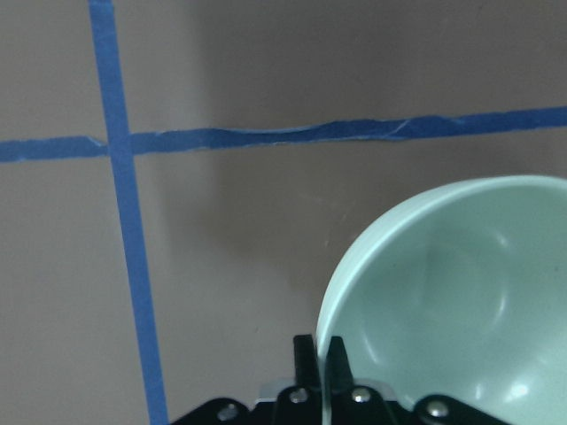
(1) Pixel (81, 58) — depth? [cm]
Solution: about 17.7 centimetres
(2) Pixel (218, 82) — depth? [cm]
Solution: about 18.4 centimetres
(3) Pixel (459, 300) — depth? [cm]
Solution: about 19.6 centimetres
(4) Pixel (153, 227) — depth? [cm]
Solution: about 19.5 centimetres
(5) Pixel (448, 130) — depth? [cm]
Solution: about 19.8 centimetres
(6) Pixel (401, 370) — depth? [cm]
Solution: about 19.7 centimetres
